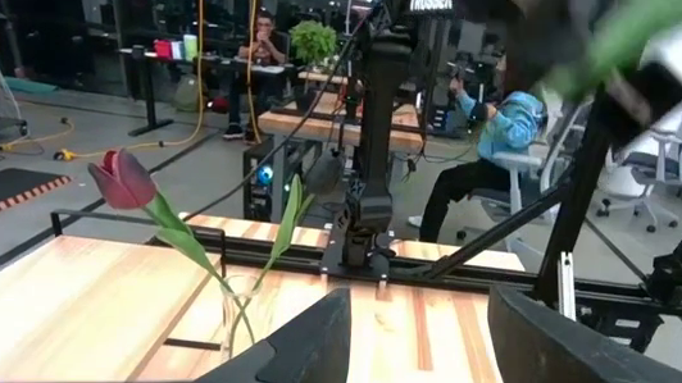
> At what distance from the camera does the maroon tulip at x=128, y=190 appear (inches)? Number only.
12.4
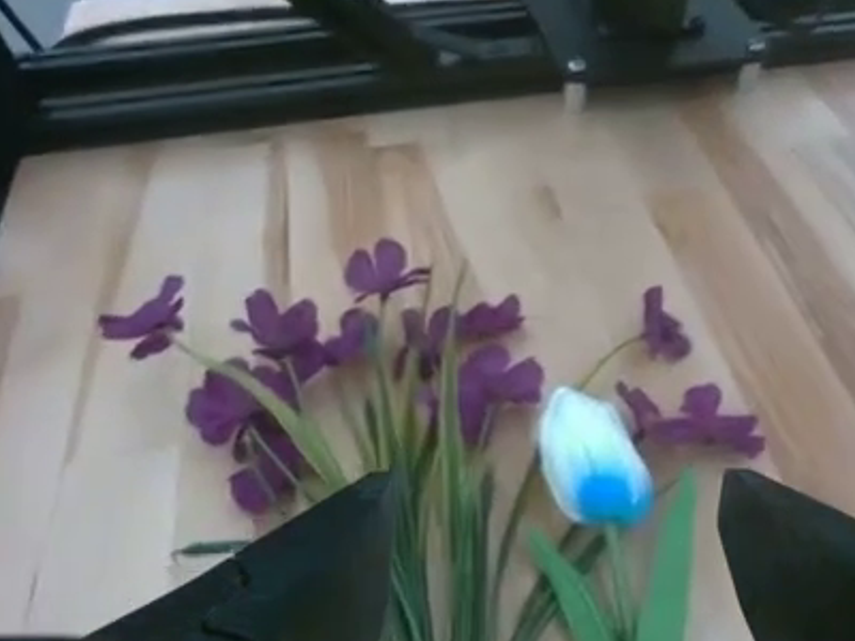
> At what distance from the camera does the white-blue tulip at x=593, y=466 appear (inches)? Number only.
8.9
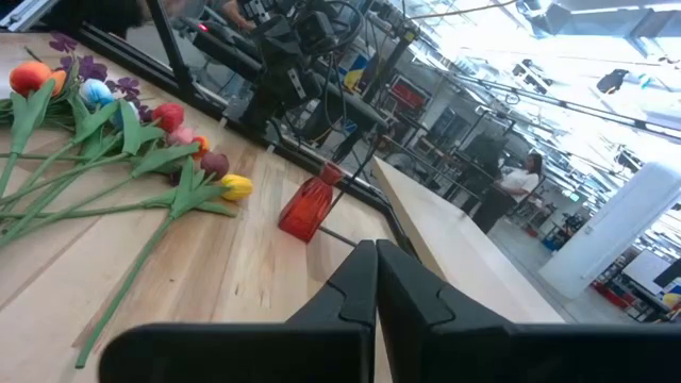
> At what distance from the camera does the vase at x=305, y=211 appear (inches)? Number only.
19.0
